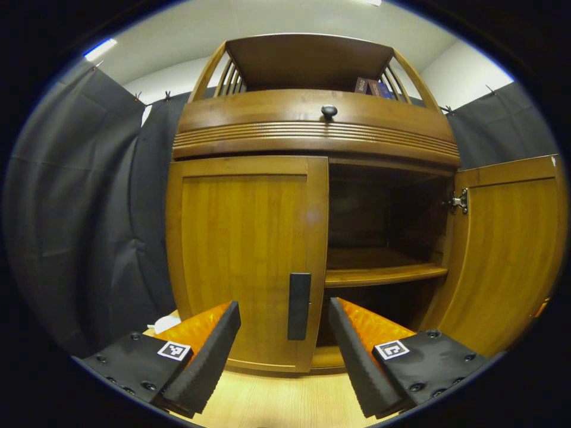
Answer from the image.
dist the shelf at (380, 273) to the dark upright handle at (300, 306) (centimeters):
16.4
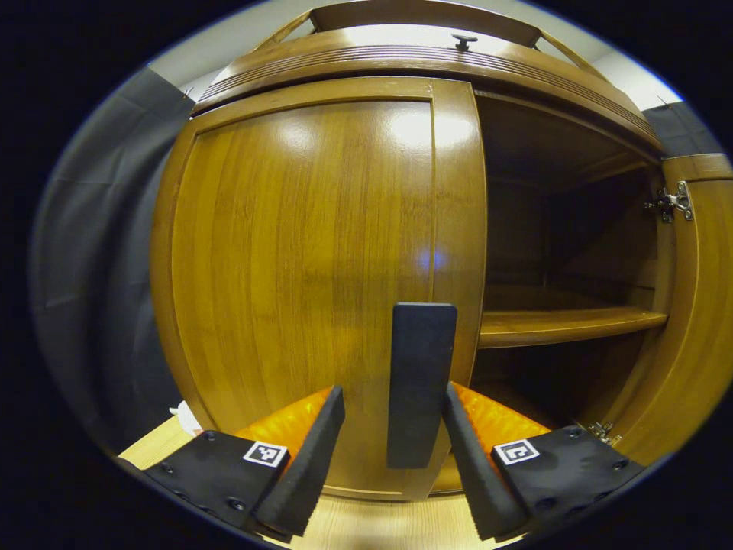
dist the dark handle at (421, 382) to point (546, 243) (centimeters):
51.5
